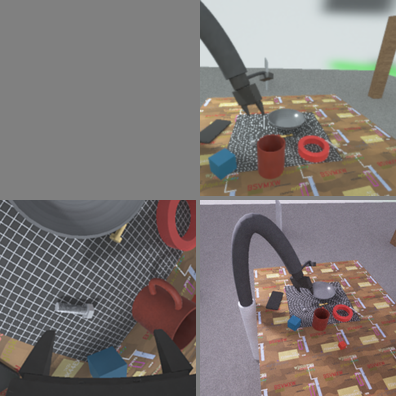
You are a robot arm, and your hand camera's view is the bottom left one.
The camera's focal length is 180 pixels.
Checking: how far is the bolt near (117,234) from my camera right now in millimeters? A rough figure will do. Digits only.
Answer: 212
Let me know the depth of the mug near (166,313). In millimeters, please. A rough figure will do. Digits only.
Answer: 232
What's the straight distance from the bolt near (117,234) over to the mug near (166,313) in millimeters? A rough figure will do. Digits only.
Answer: 123
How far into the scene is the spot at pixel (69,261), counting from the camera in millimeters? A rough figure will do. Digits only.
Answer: 211
